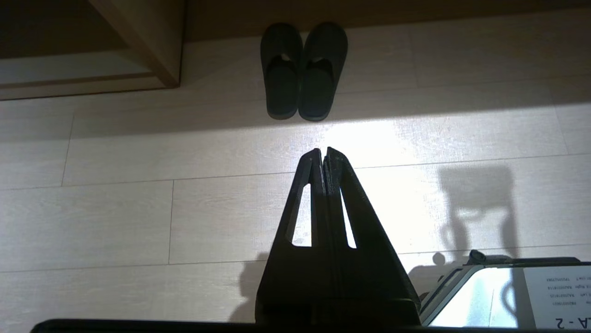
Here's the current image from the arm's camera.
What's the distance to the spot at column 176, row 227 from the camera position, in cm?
Its depth is about 69.4 centimeters.
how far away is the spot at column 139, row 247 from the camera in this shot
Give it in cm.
Estimated at 68.8 centimeters.
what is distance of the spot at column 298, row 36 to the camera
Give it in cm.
78.4 centimeters from the camera.
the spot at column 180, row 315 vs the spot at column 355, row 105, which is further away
Farther: the spot at column 355, row 105
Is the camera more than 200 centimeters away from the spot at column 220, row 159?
Nope.
